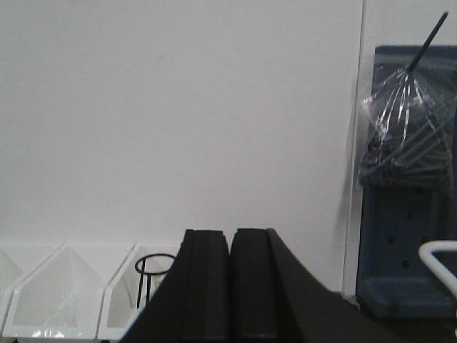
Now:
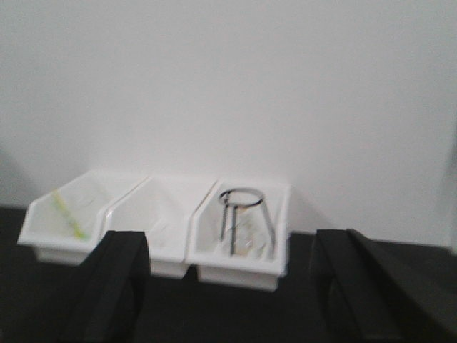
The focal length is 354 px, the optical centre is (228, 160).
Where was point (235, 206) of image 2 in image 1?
[150, 274]
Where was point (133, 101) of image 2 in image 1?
[47, 171]
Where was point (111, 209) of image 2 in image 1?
[20, 286]
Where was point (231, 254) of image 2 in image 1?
hidden
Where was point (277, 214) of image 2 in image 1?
hidden
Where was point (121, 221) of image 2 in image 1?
[31, 298]
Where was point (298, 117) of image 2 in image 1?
[209, 183]
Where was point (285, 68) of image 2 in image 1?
[195, 140]
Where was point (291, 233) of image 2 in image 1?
hidden
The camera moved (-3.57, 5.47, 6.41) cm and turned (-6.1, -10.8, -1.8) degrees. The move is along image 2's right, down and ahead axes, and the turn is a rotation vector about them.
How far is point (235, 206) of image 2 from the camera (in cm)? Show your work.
Match in image 1: (150, 274)
Lens distortion: small
Corrected for the turn = (150, 274) rotated by (6.1, 10.8, 1.8) degrees = (216, 230)
Parallax in y = 230 − 206 = 24 px
Pixels from centre = 230 − 160 = 70 px
Depth = (focal length × move down − pixels from centre × move ahead) / parallax = (354 × 5.47 − 70 × 6.41) / 24 = (1936.38 − 448.7) / 24 = 1487.68 / 24 = 62.0 cm
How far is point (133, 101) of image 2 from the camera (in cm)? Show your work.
Match in image 1: (47, 171)
Lens distortion: small
Corrected for the turn = (47, 171) rotated by (6.1, 10.8, 1.8) degrees = (125, 129)
Parallax in y = 129 − 101 = 28 px
Pixels from centre = 129 − 160 = -31 px
Depth = (focal length × move down − pixels from centre × move ahead) / parallax = (354 × 5.47 − (-31) × 6.41) / 28 = (1936.38 − (-198.71)) / 28 = 2135.09 / 28 = 76.3 cm
